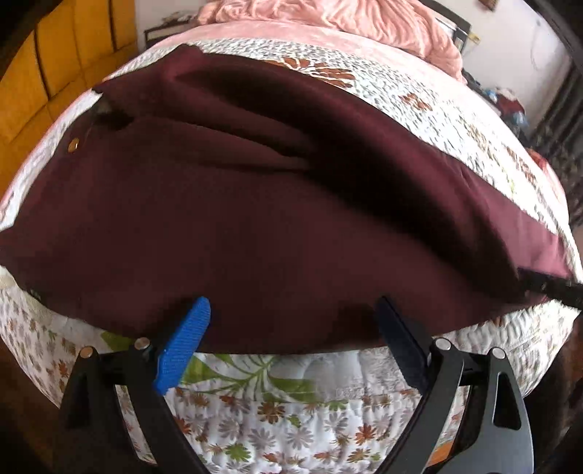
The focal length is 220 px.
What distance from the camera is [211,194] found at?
0.425 ft

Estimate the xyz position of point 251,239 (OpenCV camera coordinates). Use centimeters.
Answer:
(-2.2, -0.1, 12.2)

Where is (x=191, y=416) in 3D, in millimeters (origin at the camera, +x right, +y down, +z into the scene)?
(-51, 88, 77)

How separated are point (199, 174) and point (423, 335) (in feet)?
0.497

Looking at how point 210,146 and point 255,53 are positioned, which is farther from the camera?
point 255,53

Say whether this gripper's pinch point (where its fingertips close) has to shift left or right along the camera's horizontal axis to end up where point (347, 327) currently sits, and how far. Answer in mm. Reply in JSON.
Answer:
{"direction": "right", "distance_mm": 29}

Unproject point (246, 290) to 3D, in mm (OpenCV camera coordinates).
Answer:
(-24, 26, 110)

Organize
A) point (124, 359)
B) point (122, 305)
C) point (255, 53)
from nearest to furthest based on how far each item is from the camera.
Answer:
point (124, 359)
point (122, 305)
point (255, 53)

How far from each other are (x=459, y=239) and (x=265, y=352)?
147 millimetres

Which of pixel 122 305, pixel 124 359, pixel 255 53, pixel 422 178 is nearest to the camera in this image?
pixel 124 359

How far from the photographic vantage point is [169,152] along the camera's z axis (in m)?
0.133

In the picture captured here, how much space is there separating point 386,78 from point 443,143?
0.207m

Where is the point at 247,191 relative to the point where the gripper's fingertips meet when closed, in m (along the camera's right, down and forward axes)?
(-0.028, -0.065, 0.003)

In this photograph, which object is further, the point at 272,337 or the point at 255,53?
the point at 255,53

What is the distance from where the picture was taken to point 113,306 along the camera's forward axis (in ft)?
0.304

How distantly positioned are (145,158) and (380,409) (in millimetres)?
221

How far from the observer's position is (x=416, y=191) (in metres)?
0.126

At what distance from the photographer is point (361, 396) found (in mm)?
93

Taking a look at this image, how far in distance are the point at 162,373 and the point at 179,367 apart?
14mm

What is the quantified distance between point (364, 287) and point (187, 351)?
9.6 centimetres

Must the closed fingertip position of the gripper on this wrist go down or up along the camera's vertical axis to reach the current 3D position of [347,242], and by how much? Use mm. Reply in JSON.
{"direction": "up", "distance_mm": 33}

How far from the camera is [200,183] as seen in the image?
0.431 ft

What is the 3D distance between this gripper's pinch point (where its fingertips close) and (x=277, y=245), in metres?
0.034

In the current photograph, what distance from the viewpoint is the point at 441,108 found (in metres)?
0.324

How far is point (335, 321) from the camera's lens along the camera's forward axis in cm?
10.9

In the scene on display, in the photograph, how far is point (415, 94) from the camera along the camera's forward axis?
31.7cm

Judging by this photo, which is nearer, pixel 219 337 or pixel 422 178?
pixel 219 337
